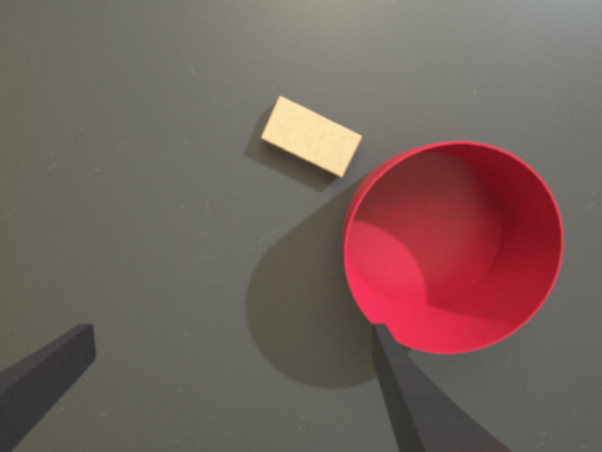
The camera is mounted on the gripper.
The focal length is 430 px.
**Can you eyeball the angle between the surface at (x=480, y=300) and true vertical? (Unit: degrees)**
7

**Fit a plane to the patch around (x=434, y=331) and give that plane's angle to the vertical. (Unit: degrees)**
5

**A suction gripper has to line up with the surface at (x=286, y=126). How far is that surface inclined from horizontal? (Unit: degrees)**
0

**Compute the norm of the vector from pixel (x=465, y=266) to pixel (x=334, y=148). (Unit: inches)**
5.5

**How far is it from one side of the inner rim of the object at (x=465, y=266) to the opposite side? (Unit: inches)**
5.2

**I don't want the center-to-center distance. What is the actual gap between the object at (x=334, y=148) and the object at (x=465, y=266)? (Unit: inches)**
0.6

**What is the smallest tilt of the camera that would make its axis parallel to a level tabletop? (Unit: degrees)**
79

